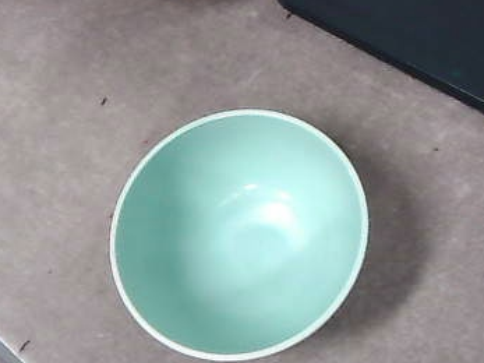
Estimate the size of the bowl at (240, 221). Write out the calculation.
Physical size ≈ 12.4 cm
Edges: (110, 235), (367, 235)
Apparent size = 367 - 110 = 257 px
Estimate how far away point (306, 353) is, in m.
0.32
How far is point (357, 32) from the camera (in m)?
0.34
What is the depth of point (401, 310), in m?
0.31
